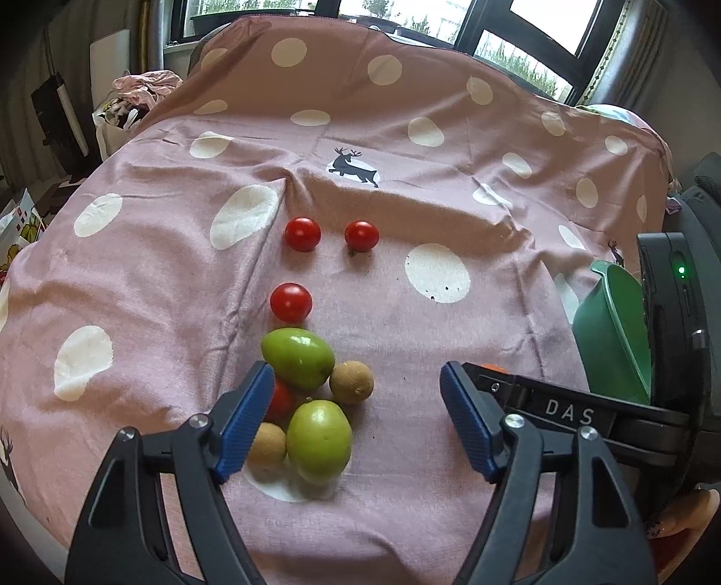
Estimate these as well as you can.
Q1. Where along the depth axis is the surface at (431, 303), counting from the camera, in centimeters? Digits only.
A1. 22.6

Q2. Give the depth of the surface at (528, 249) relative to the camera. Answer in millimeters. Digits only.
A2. 257

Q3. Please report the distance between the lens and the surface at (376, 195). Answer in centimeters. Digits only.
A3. 25.0

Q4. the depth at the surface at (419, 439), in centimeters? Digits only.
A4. 15.7

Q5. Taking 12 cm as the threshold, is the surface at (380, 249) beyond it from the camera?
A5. yes

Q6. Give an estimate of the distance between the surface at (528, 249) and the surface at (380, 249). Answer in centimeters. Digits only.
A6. 16.4

